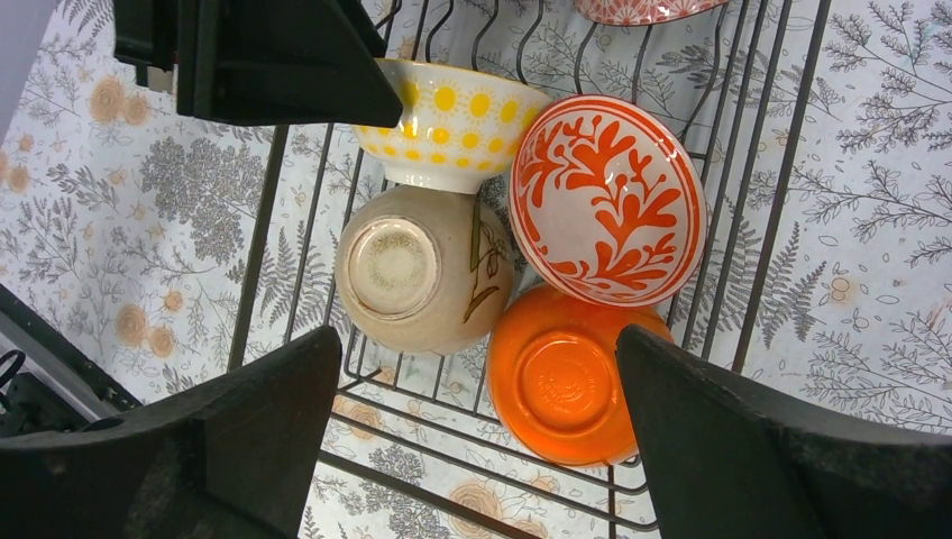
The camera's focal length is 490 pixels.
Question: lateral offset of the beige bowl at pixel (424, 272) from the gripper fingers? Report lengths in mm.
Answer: Around 30mm to the left.

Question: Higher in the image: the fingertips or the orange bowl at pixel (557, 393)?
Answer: The fingertips are higher in the image.

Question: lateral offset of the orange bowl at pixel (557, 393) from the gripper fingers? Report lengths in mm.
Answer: Around 41mm to the right.

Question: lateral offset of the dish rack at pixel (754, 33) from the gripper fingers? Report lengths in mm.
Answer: Around 172mm to the right.

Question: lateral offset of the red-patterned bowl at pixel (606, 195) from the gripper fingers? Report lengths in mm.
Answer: Around 78mm to the right.

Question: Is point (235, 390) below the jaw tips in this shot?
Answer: Yes.

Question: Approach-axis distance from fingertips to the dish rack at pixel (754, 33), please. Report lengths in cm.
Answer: Looks like 22.7cm.

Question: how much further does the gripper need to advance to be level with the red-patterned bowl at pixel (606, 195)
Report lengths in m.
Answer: 0.146m forward.

